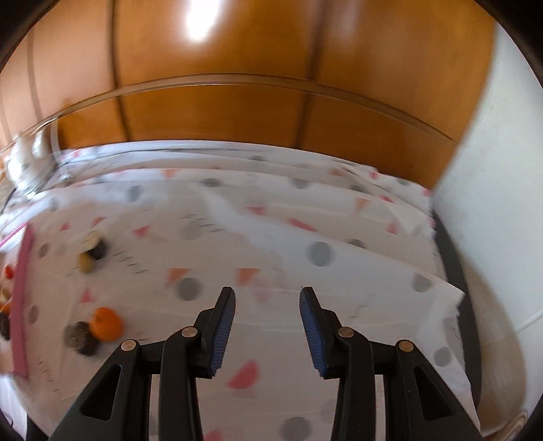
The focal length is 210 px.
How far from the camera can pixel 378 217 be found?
0.308m

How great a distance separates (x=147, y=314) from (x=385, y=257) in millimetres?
287

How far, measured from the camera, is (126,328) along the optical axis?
18.3cm

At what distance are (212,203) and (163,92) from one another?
0.856 feet

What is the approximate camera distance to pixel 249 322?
8.28 inches

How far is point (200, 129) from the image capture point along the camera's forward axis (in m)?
0.366

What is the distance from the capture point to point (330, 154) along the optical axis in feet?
1.287

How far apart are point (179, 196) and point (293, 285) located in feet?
0.713

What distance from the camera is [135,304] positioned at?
203mm

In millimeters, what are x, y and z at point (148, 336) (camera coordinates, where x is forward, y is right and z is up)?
(184, -131, -110)

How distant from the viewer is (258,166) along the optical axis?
360 millimetres

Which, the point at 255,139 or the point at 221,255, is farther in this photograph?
the point at 255,139

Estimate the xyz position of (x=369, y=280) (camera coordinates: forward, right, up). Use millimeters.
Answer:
(224, 121, -52)

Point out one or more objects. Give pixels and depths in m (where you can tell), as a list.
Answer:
- dark round fruit [80, 338]
- small orange [107, 324]: 0.156 m
- yellowish fruit [85, 262]

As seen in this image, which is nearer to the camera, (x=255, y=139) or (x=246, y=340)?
(x=246, y=340)

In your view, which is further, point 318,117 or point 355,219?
point 318,117

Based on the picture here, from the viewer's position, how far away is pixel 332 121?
0.337m

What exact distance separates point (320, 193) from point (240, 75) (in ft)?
0.819
